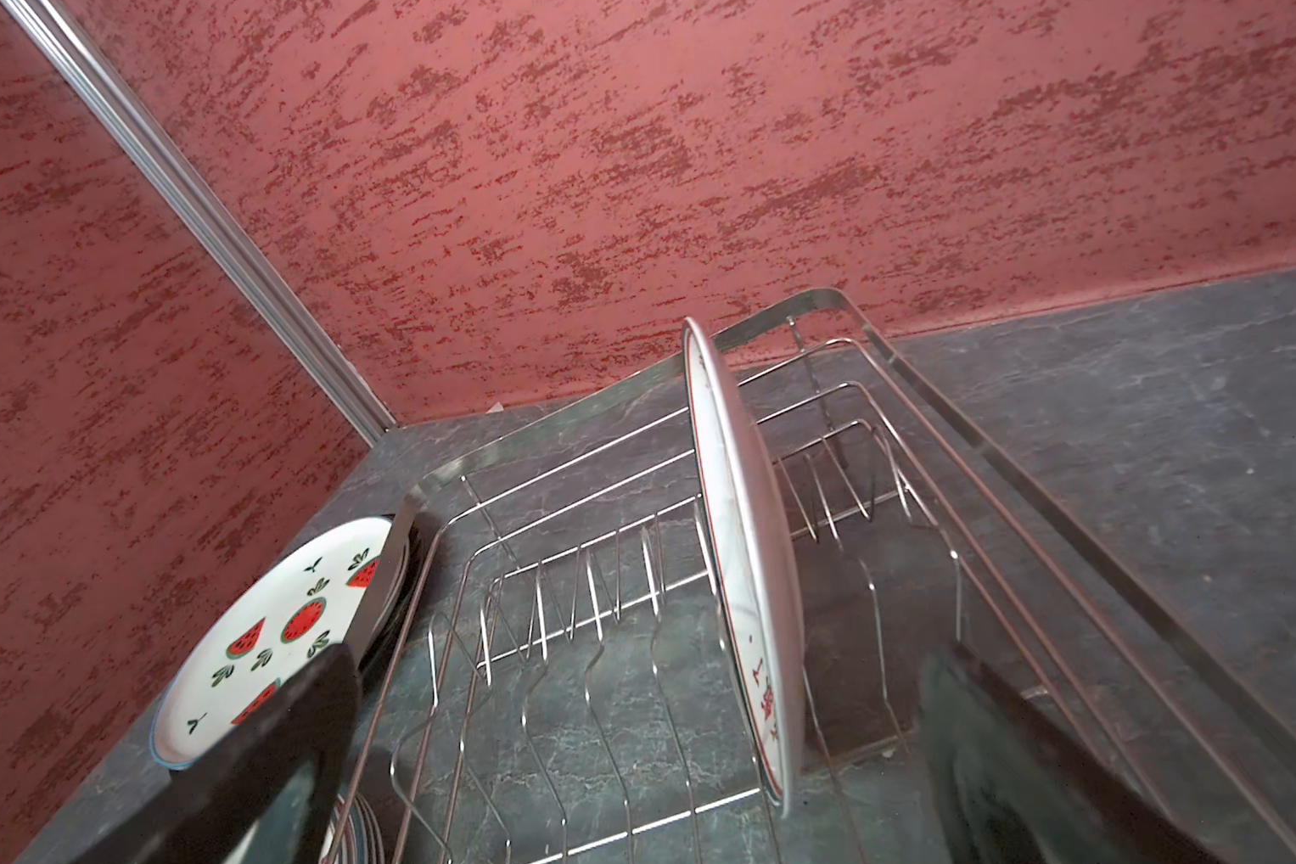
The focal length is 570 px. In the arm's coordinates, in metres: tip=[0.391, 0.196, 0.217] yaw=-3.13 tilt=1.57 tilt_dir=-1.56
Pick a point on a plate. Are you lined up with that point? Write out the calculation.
Plate: pixel (755, 565)
Spot straight below the gripper: below the image
Offset right in the image ≈ 0.017 m
Offset up in the image ≈ 0.054 m
Image right, in the arm's axes = (cos(yaw), sin(yaw)) = (cos(-3.13), sin(-3.13)) = (-1.000, -0.012)
Image up, in the arm's axes = (-sin(yaw), cos(yaw)) = (0.012, -1.000)
Move = offset right × image right + offset up × image up = 0.017 × (-1.000, -0.012) + 0.054 × (0.012, -1.000) = (-0.016, -0.054) m
New position = tip + move = (0.391, 0.196) + (-0.016, -0.054) = (0.375, 0.142) m
Length of the move = √((-0.016)² + (-0.054)²) = 0.056 m
Lined up (within 0.02 m)? 0.056 ≥ 0.02, so no
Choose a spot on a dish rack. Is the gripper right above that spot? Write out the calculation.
Dish rack: pixel (558, 742)
Spot straight below the gripper: below the image
Offset right in the image ≈ -0.146 m
Offset up in the image ≈ 0.134 m
Image right, in the arm's axes = (cos(yaw), sin(yaw)) = (cos(-3.13), sin(-3.13)) = (-1.000, -0.012)
Image up, in the arm's axes = (-sin(yaw), cos(yaw)) = (0.012, -1.000)
Move = offset right × image right + offset up × image up = -0.146 × (-1.000, -0.012) + 0.134 × (0.012, -1.000) = (0.148, -0.132) m
New position = tip + move = (0.391, 0.196) + (0.148, -0.132) = (0.539, 0.064) m
Length of the move = √(0.148² + (-0.132)²) = 0.198 m
Lined up (within 0.02 m)? 0.198 ≥ 0.02, so no
